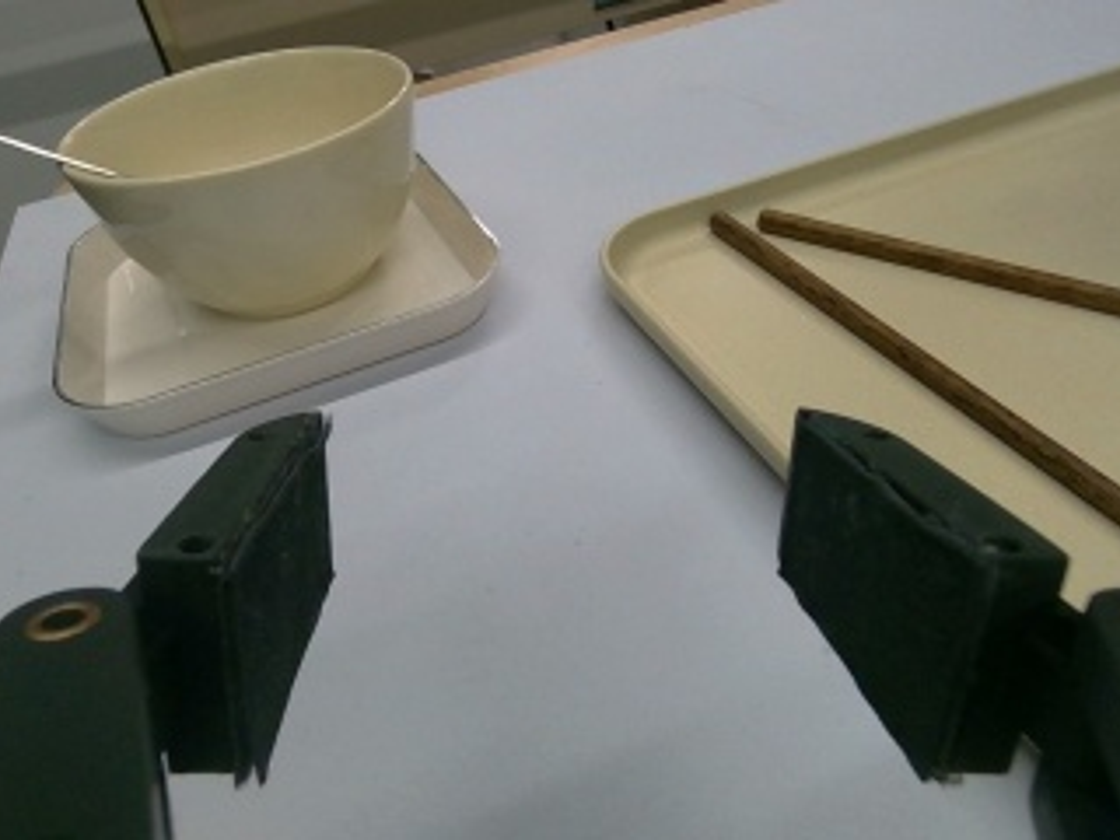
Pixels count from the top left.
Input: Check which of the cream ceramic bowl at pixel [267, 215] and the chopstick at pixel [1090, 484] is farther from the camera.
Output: the cream ceramic bowl
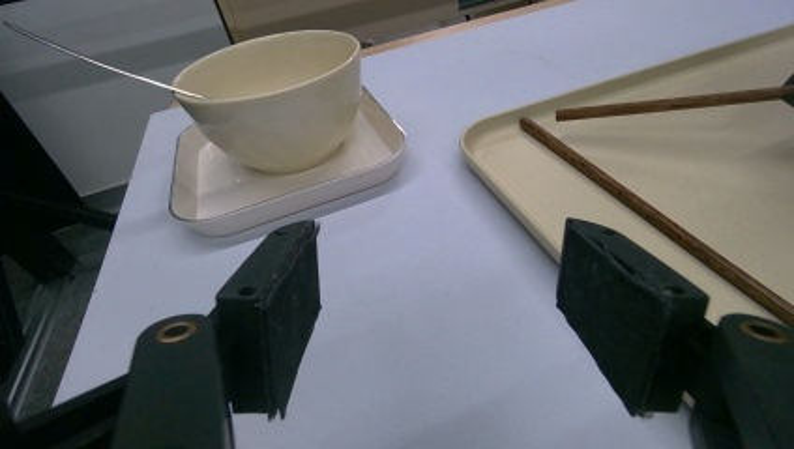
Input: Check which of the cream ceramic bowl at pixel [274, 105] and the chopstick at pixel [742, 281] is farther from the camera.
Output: the cream ceramic bowl
